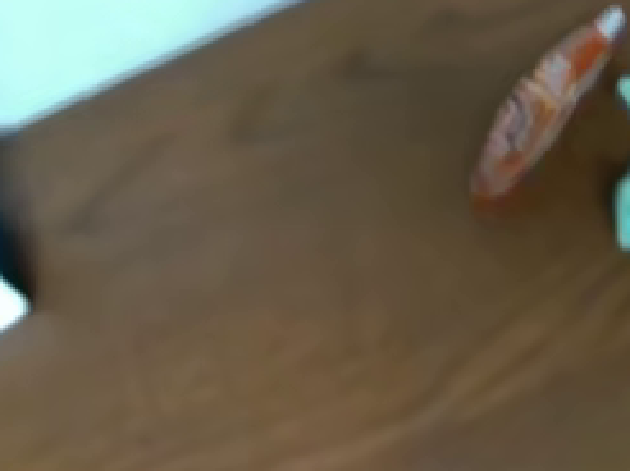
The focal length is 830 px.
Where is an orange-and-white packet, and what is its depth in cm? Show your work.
Pixel: (533, 116)
Endpoints: (476, 202), (602, 13)
Span in the image = √((602 − 476)² + (202 − 13)²) = 227 px
Physical span ≈ 15.1 cm
Distance from the camera = focal length × physical span ÷ span in the image = 830 × 15.1 ÷ 227 = 55.2 cm
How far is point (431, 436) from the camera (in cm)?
49.4
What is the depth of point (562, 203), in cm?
53.6
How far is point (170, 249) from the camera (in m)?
0.573
